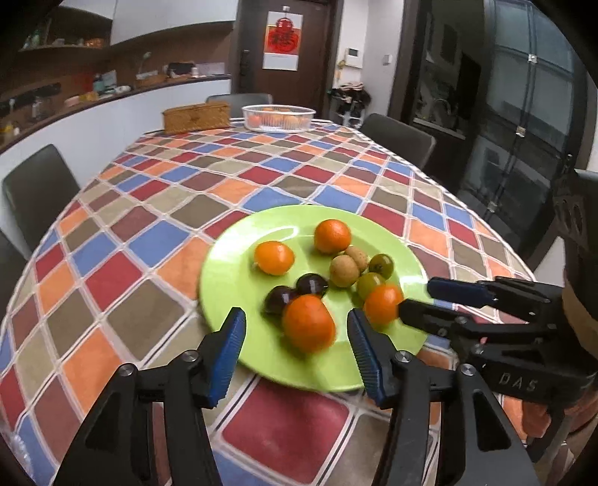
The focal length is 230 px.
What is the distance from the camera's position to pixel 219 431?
4.43 inches

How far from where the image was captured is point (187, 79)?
121.6 centimetres

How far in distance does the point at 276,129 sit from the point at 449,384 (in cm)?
77.8

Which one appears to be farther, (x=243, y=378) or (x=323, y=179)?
(x=323, y=179)

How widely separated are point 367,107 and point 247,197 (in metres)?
2.06

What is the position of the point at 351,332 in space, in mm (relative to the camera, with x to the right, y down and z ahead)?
(29, 41, 113)

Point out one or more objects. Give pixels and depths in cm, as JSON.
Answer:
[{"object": "lime-green round plate", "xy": [228, 277], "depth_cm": 19.6}]

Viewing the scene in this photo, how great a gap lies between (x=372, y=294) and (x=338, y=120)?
7.211 feet

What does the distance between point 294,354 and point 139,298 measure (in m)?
0.16

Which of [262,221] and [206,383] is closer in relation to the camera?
[206,383]

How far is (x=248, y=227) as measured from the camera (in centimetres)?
24.6

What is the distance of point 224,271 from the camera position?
19.9 cm

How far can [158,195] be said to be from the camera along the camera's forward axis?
326 mm

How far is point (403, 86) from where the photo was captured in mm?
1335

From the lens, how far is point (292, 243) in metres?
0.25

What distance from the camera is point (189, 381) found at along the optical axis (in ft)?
0.21

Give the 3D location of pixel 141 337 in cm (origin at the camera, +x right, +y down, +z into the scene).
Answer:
(-13.1, 7.1, 15.3)

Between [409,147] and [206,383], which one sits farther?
[409,147]
